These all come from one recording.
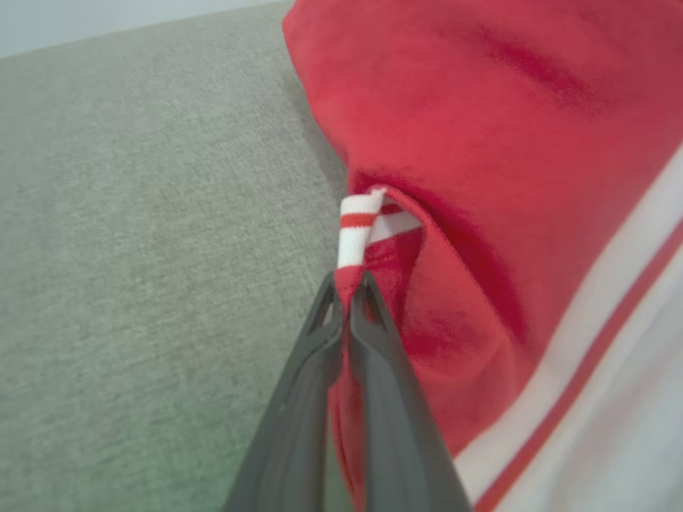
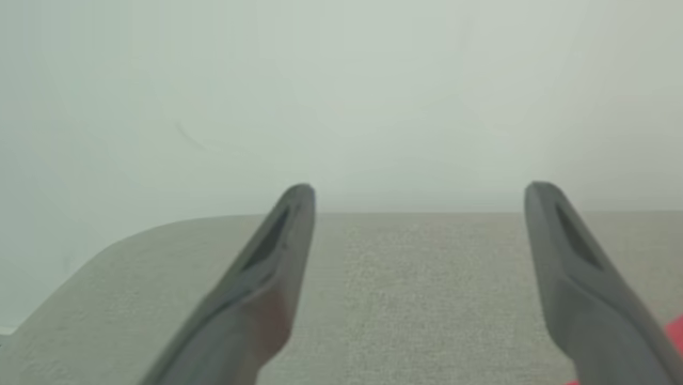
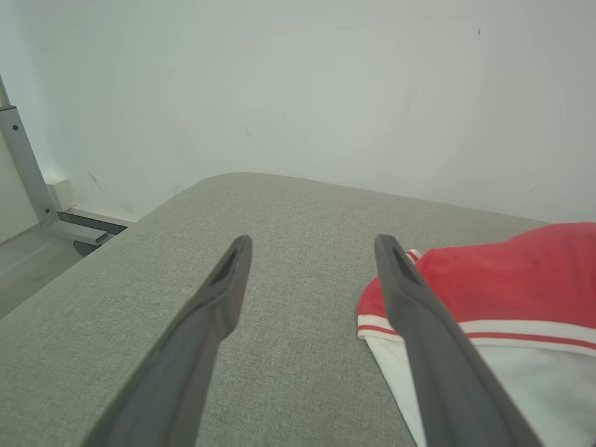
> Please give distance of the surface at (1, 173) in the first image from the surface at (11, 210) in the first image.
29 mm
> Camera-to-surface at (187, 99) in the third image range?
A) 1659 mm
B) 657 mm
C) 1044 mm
B
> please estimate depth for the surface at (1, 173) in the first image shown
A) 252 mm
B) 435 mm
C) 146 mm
C
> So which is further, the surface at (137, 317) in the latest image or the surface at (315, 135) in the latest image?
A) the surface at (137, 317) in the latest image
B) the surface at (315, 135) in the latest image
B
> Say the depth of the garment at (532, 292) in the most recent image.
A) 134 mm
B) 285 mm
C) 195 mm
C
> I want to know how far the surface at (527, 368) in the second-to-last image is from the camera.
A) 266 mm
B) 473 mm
A
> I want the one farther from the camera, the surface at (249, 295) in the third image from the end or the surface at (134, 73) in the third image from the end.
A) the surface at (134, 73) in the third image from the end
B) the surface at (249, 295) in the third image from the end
A
